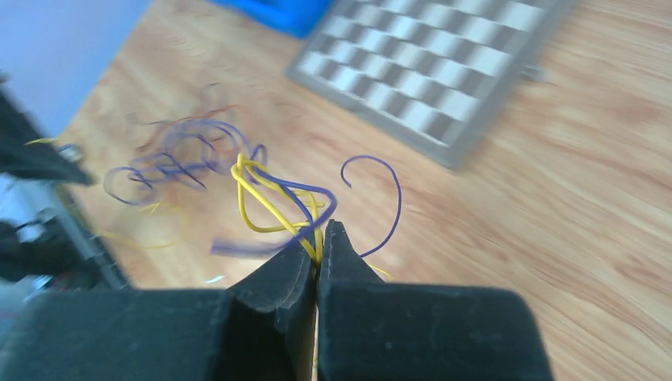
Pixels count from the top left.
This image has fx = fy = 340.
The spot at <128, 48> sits 72.4 centimetres from the camera.
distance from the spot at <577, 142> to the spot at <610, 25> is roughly 13.7 centimetres
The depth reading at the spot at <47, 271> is 58.1 centimetres.
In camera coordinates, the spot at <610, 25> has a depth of 36.6 centimetres.
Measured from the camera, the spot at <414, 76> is 41.6 centimetres away.
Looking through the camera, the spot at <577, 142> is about 35.2 centimetres away.
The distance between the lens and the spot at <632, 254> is 31.3 centimetres.
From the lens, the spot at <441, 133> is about 38.6 centimetres away.
